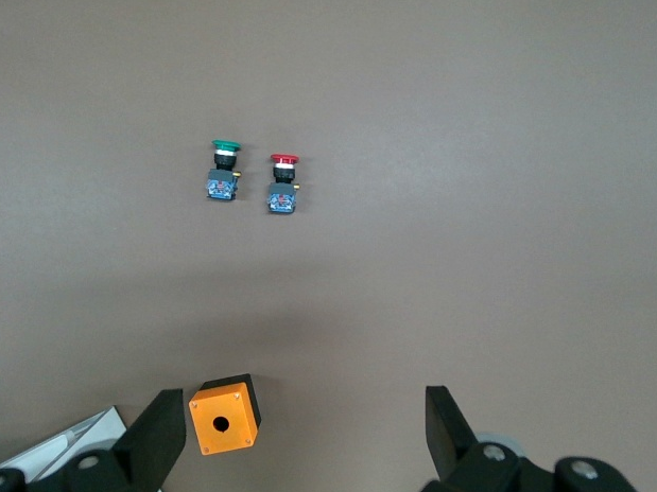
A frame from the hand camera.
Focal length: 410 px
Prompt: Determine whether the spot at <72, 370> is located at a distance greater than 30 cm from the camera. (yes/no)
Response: yes

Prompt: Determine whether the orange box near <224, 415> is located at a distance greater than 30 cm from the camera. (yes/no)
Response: yes

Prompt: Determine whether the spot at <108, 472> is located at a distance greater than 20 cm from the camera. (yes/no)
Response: no

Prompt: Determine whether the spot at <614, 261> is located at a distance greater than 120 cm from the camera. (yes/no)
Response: no

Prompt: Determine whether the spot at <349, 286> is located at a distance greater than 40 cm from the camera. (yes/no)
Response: yes

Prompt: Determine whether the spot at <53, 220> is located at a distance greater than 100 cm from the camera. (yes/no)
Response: no

